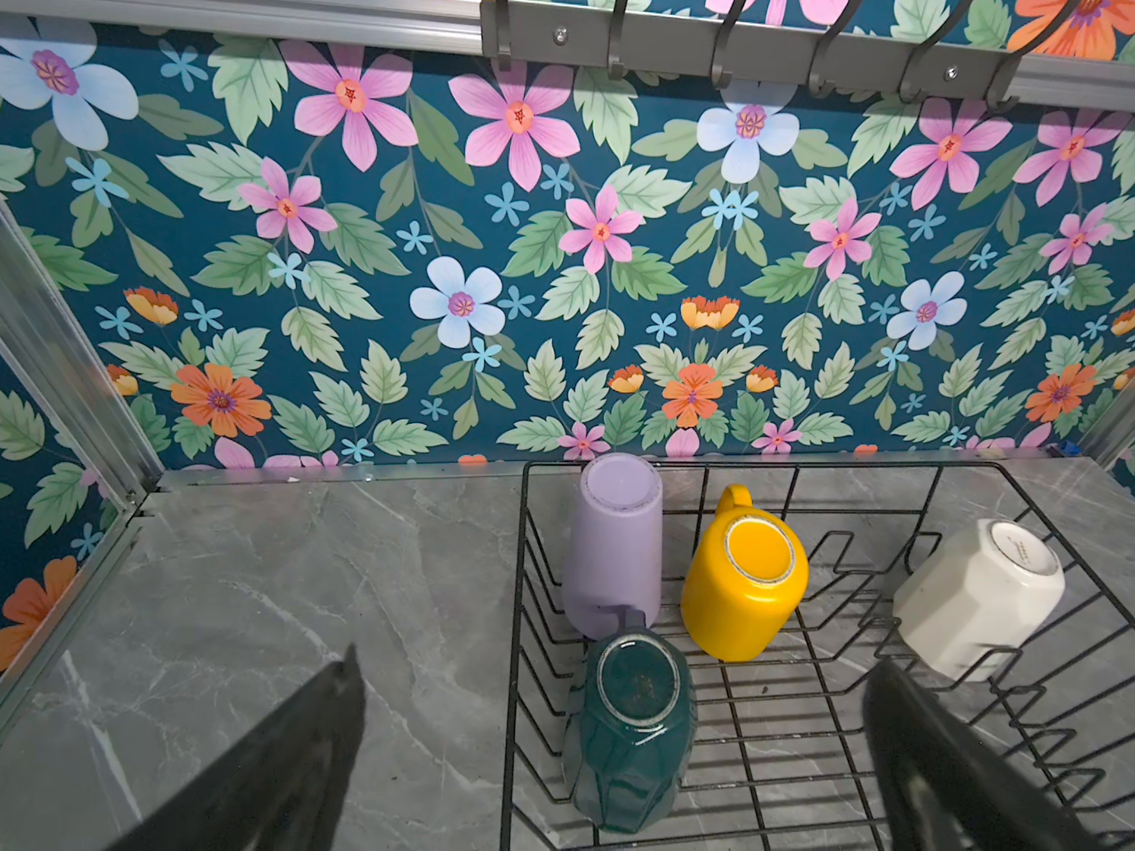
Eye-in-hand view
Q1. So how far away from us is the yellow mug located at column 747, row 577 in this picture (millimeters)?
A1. 352 mm.

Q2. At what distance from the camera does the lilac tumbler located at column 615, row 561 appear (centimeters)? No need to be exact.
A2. 37 cm.

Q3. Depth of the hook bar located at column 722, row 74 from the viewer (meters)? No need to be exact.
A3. 0.35 m.

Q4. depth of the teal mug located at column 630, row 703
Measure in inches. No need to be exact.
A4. 11 in.

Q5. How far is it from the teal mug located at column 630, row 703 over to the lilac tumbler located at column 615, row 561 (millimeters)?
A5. 103 mm.

